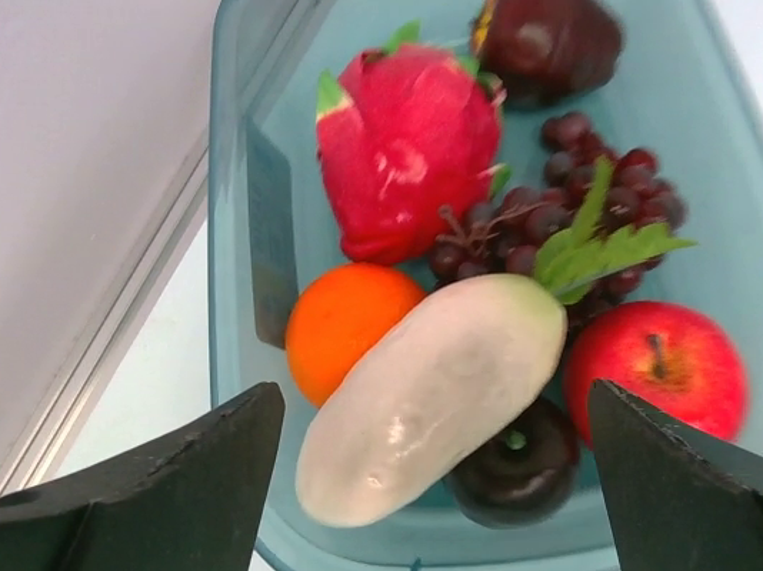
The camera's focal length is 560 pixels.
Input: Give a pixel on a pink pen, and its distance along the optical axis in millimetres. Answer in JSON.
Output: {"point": null, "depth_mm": null}
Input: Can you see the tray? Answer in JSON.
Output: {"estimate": true}
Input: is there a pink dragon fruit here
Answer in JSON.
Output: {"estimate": true}
